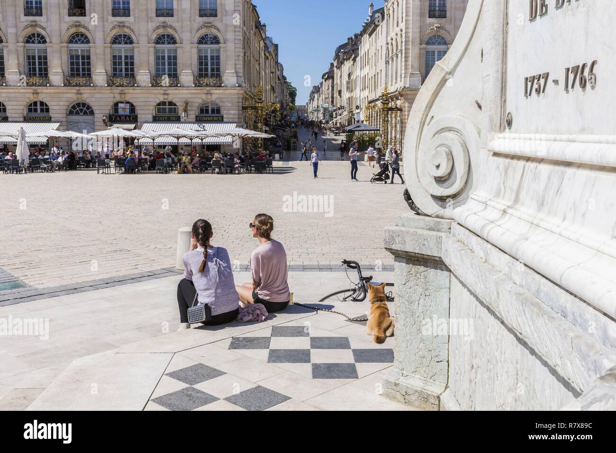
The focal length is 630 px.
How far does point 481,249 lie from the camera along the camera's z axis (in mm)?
3295

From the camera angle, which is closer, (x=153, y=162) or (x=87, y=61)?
(x=153, y=162)

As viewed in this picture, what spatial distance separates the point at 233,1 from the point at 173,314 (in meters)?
44.4

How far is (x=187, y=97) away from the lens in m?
48.0

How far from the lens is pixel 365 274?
902 centimetres

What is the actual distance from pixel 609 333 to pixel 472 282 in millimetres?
1382

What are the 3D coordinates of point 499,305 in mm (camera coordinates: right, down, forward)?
(849, 352, 2799)

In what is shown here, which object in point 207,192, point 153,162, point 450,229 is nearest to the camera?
point 450,229

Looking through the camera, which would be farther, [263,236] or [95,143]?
[95,143]

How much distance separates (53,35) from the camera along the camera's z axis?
155 ft

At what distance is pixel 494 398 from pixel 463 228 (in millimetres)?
1095

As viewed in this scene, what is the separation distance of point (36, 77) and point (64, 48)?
9.89ft

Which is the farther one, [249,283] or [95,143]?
[95,143]

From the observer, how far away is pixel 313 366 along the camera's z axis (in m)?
5.05

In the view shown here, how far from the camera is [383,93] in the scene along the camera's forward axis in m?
48.7

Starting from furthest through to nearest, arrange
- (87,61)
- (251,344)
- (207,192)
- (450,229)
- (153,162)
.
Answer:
1. (87,61)
2. (153,162)
3. (207,192)
4. (251,344)
5. (450,229)

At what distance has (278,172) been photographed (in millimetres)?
36531

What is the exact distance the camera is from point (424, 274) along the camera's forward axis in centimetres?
422

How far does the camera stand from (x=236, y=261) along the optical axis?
9.94m

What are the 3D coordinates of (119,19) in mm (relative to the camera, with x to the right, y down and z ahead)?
(-14102, -15521, 47219)

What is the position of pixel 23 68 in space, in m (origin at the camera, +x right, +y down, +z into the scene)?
(-21.43, -11.87, 47.50)

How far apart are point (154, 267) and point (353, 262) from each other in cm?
364

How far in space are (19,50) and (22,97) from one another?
11.3 ft
